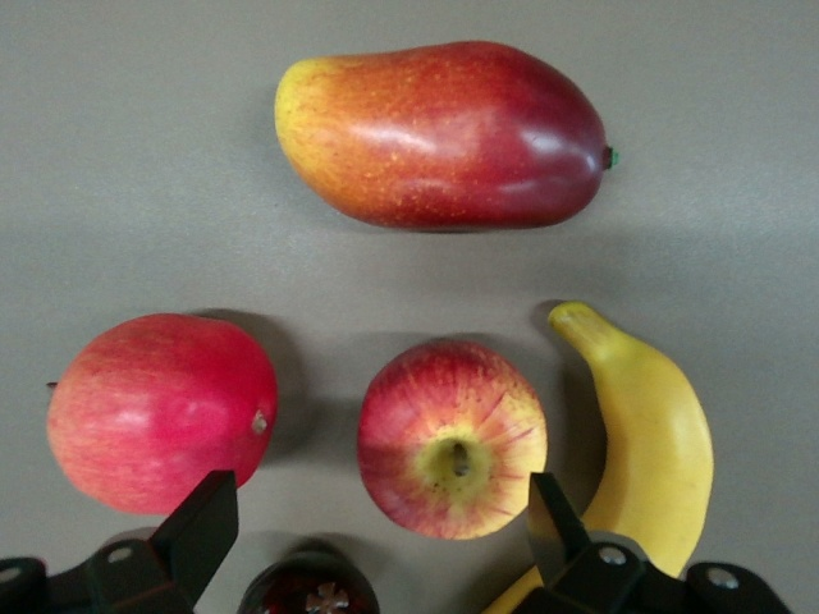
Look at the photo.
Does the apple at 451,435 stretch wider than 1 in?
yes
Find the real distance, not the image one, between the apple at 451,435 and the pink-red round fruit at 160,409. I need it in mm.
96 mm
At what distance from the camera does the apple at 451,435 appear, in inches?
6.5 in
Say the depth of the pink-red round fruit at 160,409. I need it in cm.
16.2 cm
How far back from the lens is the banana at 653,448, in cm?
19.5 cm
